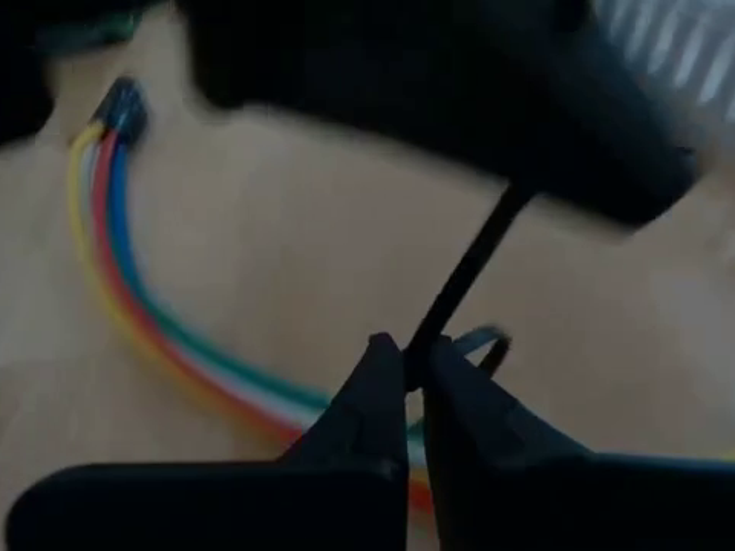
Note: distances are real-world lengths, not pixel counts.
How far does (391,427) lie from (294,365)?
8.6cm

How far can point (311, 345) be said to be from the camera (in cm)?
15.3

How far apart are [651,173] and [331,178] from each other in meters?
0.130

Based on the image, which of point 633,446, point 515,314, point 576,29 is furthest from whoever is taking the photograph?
point 515,314

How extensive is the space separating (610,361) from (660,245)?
50 millimetres

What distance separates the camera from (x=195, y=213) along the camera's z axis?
18.6cm

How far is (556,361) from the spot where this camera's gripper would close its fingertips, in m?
0.058

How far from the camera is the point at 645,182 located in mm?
78

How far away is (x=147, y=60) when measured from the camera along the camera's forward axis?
25.1 cm

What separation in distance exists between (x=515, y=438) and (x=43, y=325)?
0.156 meters

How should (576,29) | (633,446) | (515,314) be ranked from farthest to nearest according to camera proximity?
(515,314), (633,446), (576,29)

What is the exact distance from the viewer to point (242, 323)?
159 millimetres

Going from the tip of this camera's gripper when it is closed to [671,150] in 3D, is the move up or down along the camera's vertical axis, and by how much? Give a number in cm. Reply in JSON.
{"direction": "up", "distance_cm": 3.8}

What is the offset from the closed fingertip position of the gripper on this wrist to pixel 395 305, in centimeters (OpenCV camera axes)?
(0.1, -0.9, 5.0)

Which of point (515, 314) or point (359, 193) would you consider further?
point (359, 193)

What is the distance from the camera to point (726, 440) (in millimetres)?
127

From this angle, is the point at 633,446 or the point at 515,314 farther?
the point at 515,314

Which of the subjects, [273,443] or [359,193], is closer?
[273,443]

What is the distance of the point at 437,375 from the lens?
8.5 cm

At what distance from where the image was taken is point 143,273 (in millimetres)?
174

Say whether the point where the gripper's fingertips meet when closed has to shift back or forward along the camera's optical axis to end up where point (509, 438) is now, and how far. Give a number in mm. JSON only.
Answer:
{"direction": "back", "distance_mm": 46}

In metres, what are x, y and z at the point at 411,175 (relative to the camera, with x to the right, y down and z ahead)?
(0.017, -0.038, 0.192)

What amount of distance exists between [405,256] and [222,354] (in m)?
0.068

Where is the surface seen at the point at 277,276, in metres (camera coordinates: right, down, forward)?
(-0.030, 0.000, 0.167)

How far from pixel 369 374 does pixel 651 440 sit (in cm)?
8.8

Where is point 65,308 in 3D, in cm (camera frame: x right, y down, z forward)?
(-10.0, 1.1, 16.1)

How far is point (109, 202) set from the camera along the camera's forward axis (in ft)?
0.610
